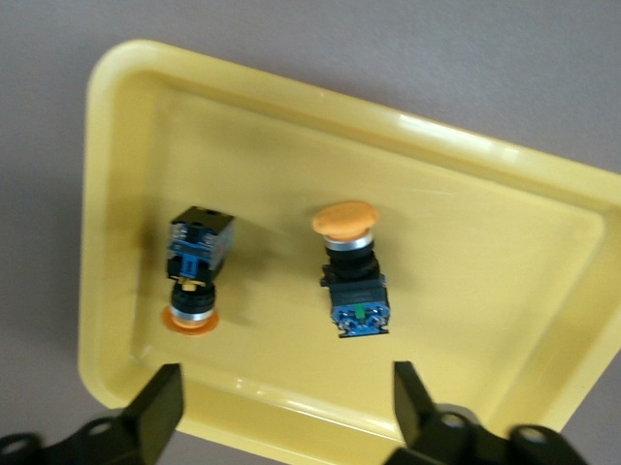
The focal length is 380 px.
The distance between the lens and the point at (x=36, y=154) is 24.6 centimetres.
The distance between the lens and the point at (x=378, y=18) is 19.7 centimetres.
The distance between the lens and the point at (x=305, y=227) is 24.2 centimetres.
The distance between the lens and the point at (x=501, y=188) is 21.9 centimetres.
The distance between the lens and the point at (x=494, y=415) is 27.8 centimetres.
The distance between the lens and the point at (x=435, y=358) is 26.6 centimetres.
